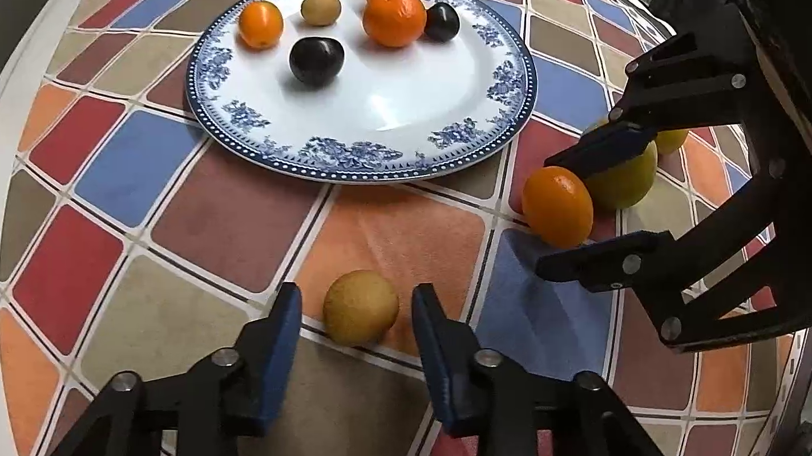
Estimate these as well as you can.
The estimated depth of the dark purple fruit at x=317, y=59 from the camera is 173 mm.
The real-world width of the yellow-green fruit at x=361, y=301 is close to 26 mm.
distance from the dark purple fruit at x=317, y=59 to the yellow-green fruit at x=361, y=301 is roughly 126 mm
